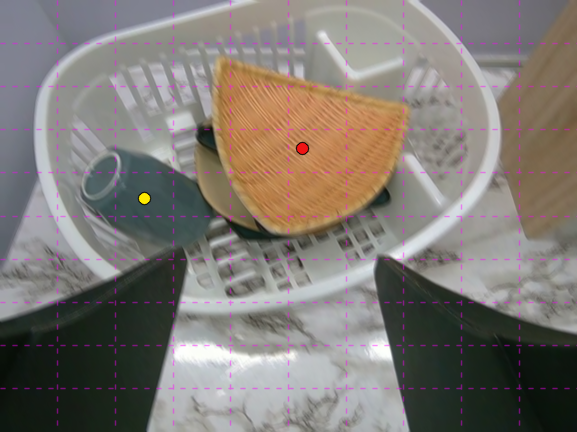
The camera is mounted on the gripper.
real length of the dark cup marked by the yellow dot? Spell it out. five inches
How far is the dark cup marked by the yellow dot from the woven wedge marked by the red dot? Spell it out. seven inches
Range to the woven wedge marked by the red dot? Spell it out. sixteen inches
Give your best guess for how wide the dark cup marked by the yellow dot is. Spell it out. three inches
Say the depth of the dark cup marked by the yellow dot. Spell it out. twelve inches
